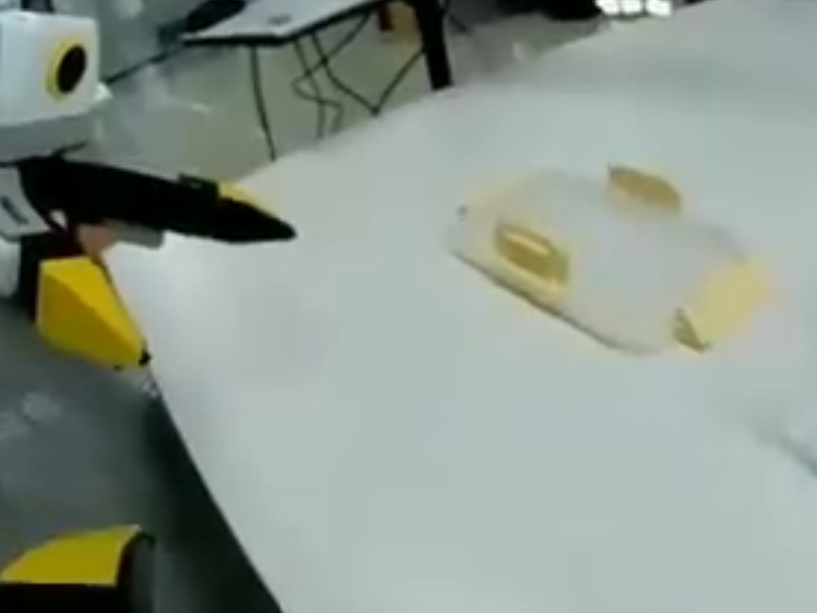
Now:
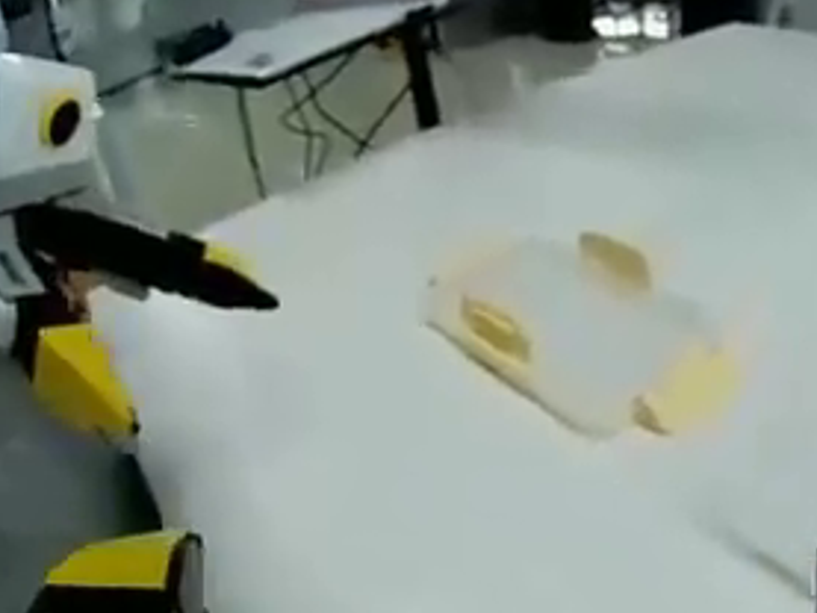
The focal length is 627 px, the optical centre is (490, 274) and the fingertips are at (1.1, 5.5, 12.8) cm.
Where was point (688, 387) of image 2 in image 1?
[722, 302]
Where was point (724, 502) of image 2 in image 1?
[769, 413]
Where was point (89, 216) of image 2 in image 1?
[98, 167]
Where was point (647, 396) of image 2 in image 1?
[686, 313]
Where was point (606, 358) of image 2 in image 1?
[640, 278]
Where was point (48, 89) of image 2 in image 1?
[54, 38]
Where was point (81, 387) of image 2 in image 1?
[87, 318]
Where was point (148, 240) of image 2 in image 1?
[159, 183]
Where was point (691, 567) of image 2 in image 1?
[742, 475]
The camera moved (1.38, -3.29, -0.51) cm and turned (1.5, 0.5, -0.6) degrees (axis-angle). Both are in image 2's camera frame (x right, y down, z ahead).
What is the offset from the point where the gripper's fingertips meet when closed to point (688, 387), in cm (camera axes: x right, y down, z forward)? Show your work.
In image 1: (722, 302)
Lens distortion: small
Without the rotation = (722, 302) rotated by (-1.5, -0.5, 0.6) degrees = (716, 321)
Shift in y = 321 − 387 = -66 px
Pixels from centre = 321 − 274 = 47 px
Depth = (focal length × move down − pixels from centre × move ahead) / shift = (627 × (-3.29) − 47 × (-0.51)) / (-66) = (-2062.83 − (-23.97)) / (-66) = -2038.86 / (-66) = 30.9 cm
Right of the camera ≈ 10.2 cm
Down from the camera ≈ 5.8 cm
From the fingertips = (right, down, depth) − fingertips = (10.2, 5.8, 30.9) − (1.1, 5.5, 12.8) = (9.1, 0.3, 18.1) cm
Between the fingers? no
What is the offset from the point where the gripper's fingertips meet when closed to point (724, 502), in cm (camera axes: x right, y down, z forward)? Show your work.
In image 1: (769, 413)
Lens distortion: too large to triangulate
Depth ≈ 24.2 cm
Right of the camera ≈ 10.0 cm
Down from the camera ≈ 9.7 cm
From the fingertips = (right, down, depth) − fingertips = (10.0, 9.7, 24.2) − (1.1, 5.5, 12.8) = (8.9, 4.2, 11.4) cm
Between the fingers? no
